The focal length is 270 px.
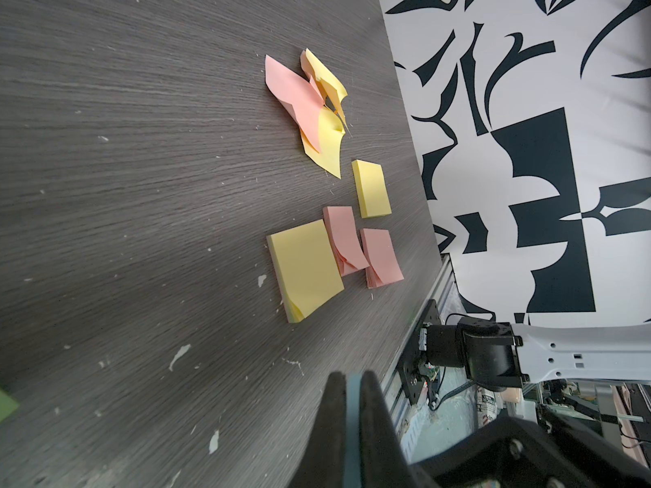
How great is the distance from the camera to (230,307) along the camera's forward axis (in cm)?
20.8

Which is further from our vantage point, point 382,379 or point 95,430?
point 382,379

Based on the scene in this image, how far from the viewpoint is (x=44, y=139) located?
5.65 inches

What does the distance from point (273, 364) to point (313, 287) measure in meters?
0.07

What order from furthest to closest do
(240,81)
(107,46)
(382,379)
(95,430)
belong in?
(382,379), (240,81), (107,46), (95,430)

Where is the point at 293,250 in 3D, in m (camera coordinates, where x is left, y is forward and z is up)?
(0.028, 0.256, -0.005)

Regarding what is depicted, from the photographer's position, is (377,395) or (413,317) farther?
(413,317)

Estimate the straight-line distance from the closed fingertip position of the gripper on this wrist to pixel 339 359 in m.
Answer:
0.21

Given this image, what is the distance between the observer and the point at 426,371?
0.45 metres

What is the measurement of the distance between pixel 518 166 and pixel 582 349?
1.319 ft

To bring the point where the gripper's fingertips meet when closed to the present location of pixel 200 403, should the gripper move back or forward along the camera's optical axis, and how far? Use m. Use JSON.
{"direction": "forward", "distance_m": 0.087}

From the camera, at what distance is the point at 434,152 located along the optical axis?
26.37 inches

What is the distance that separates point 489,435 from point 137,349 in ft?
0.62

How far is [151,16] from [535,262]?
2.530ft

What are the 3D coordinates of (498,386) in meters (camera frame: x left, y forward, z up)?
(-0.245, 0.372, -0.189)

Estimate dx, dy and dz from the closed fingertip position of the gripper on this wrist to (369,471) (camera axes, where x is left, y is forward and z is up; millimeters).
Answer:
(-1, -37, 2)

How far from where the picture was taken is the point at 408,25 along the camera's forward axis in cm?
62.3

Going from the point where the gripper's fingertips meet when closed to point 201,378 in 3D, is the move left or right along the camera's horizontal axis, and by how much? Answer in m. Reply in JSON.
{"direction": "left", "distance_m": 0.088}

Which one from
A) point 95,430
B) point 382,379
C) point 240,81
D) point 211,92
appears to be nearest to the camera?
point 95,430

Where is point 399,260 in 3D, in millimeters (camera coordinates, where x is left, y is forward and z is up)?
(-128, 459, -26)

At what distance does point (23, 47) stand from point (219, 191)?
0.363 feet

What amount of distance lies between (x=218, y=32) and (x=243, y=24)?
3.7 cm

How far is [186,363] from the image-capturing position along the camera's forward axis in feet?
0.59

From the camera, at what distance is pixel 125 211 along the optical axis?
0.17 metres

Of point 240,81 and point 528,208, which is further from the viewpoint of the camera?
point 528,208

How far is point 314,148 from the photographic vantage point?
0.990ft

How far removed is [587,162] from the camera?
20.11 inches
